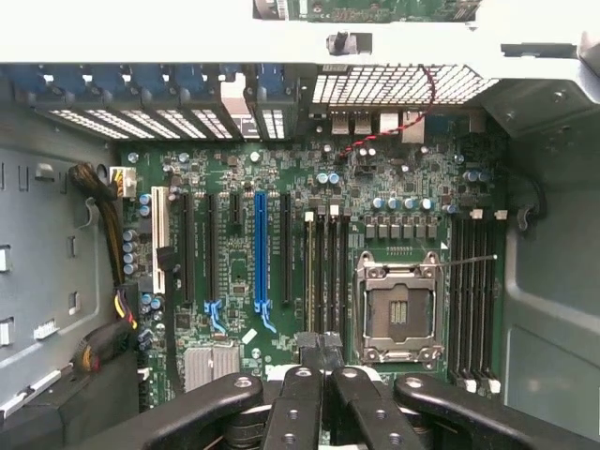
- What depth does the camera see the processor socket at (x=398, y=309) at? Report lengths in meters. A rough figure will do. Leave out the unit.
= 0.31
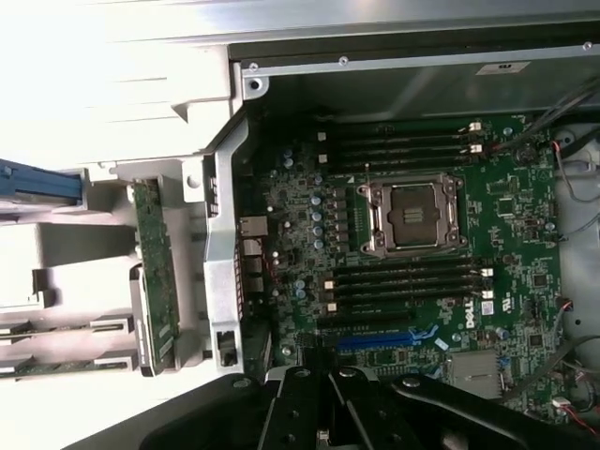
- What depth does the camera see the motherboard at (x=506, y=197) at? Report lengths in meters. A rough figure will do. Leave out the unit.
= 0.36
